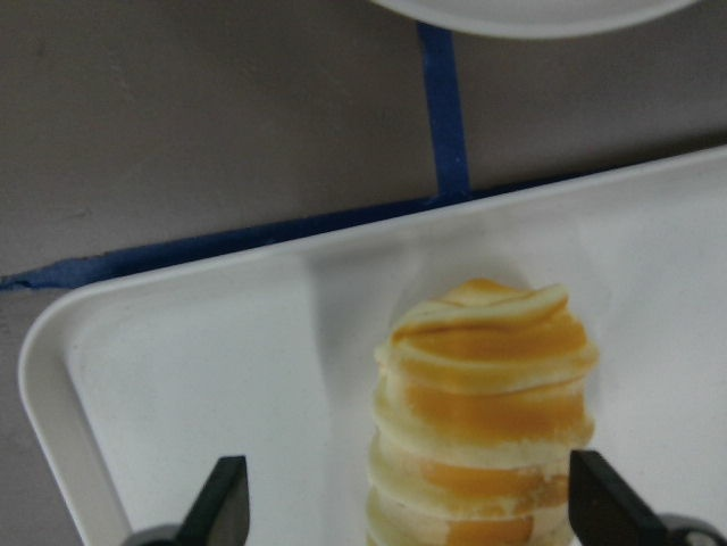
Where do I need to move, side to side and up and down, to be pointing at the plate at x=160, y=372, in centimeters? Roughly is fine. left 8 centimeters, up 3 centimeters
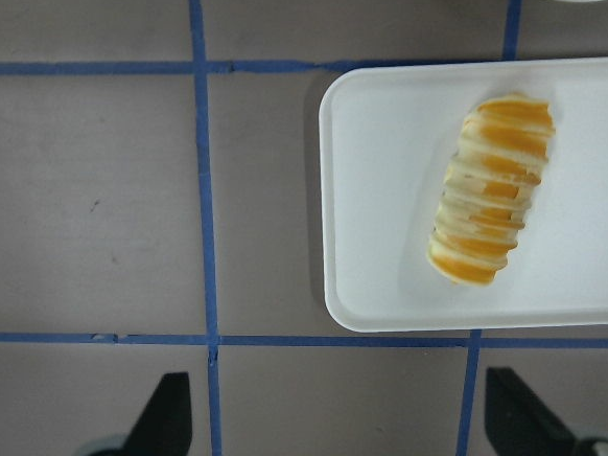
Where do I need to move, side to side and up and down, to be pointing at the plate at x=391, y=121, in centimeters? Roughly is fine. right 6 centimeters, up 10 centimeters
